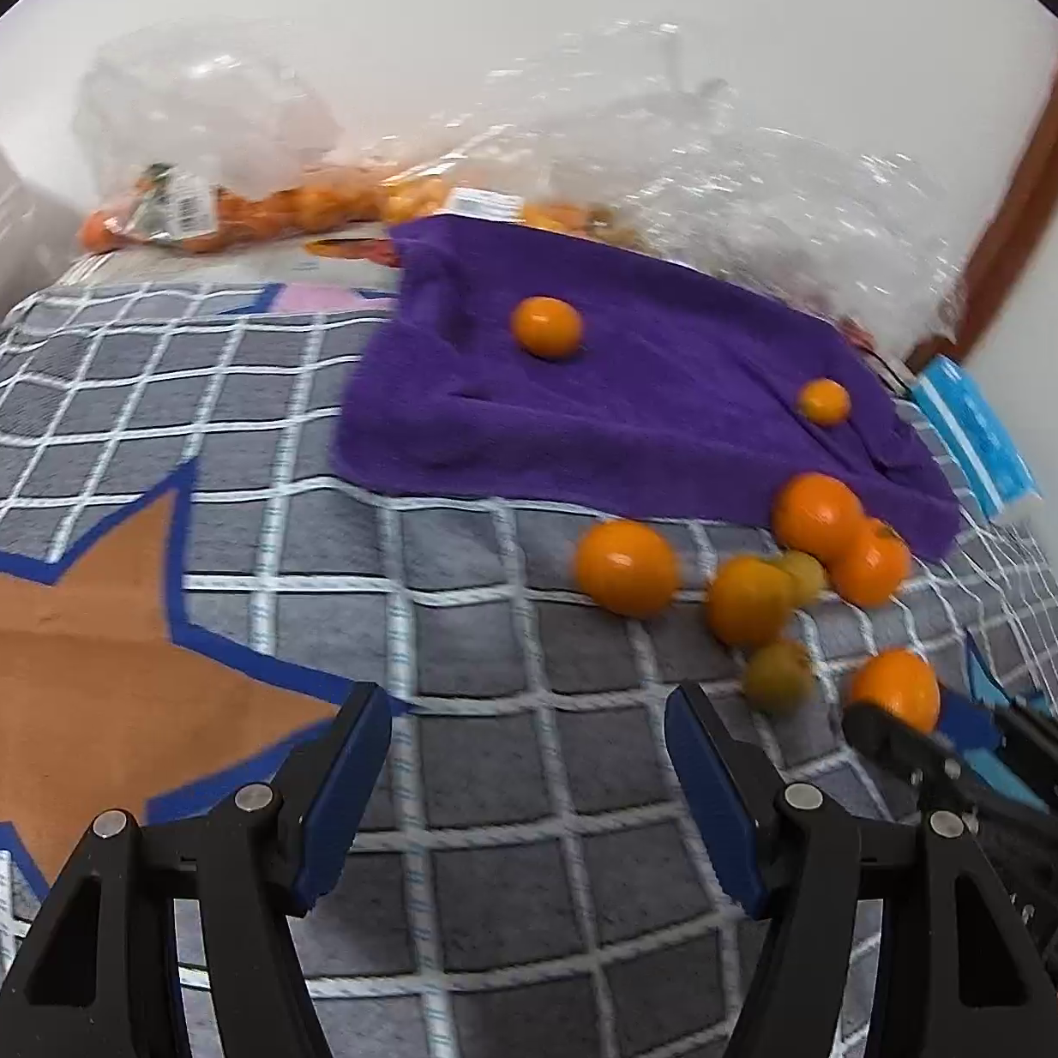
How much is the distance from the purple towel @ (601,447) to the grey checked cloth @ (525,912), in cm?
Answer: roughly 15.2 cm
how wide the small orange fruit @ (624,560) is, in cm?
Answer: roughly 3.6 cm
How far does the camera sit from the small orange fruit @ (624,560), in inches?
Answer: roughly 6.6 in
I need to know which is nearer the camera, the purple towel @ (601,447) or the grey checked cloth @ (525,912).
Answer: the grey checked cloth
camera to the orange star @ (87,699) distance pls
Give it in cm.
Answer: roughly 11.0 cm
